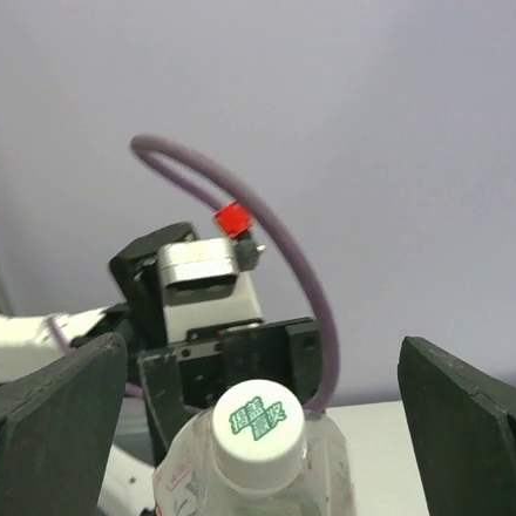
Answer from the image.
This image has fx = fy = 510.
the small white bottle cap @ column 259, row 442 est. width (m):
0.03
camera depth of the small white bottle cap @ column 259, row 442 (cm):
15
